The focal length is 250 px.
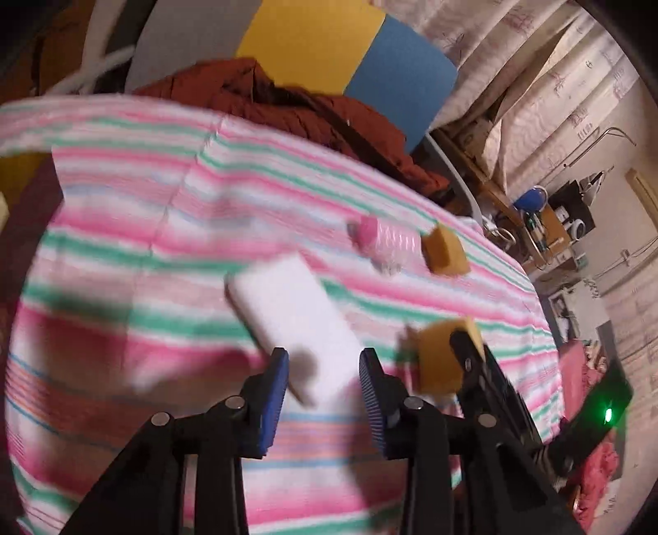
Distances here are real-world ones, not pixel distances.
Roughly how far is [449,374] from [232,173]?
0.880 feet

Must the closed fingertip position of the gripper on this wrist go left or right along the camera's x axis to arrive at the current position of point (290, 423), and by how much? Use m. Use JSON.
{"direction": "left", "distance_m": 0.020}

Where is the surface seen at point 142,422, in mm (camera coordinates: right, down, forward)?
(-98, 73, 96)

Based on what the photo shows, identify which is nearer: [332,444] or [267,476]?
[267,476]

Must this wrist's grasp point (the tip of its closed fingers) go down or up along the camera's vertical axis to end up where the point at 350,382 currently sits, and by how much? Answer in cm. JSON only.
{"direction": "down", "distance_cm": 3.0}

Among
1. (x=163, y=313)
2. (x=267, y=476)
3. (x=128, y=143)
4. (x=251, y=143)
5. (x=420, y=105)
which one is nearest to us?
(x=267, y=476)

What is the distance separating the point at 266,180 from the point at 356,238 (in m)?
0.11

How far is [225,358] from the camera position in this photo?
0.455 feet

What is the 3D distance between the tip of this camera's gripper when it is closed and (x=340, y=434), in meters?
0.06

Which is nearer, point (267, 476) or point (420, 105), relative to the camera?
point (267, 476)

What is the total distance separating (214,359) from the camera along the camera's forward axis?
0.14 meters

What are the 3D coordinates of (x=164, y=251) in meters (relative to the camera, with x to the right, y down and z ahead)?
(-0.109, -0.025, 0.148)

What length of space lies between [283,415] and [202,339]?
67 millimetres

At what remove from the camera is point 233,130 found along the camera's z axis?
0.818 feet

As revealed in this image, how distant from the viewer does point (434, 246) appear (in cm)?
30.3

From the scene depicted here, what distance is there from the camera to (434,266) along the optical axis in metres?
0.30

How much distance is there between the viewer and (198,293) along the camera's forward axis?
0.496 ft

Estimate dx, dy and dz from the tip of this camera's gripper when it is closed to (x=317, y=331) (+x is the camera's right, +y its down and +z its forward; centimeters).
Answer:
(-0.4, -0.6, 3.3)

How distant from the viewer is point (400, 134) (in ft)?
1.50

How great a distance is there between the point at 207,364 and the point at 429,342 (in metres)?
0.18

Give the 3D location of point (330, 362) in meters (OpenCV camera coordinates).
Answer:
(0.004, 0.049, 0.158)

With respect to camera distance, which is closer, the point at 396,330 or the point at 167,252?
the point at 167,252

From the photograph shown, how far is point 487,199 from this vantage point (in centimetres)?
93.0

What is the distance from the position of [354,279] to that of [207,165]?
17.8 cm

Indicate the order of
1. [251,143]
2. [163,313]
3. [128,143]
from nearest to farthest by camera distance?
[163,313] → [128,143] → [251,143]

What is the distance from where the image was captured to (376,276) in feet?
0.78

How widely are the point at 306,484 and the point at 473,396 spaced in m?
0.11
